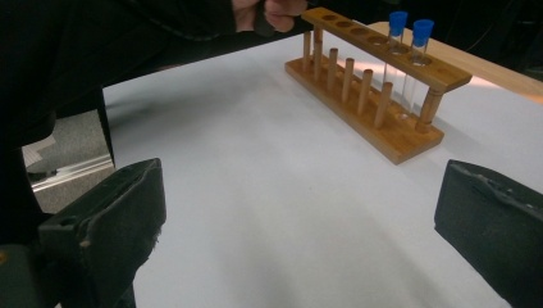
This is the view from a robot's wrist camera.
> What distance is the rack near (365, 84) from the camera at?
~30.3 cm
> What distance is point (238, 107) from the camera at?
~38.8 cm
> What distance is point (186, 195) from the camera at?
~28.2 cm
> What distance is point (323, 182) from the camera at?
~28.4 cm
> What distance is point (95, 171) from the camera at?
~119.7 cm
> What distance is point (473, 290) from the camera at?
~20.3 cm
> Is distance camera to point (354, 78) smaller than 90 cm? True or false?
true
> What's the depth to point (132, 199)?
~7.1 cm
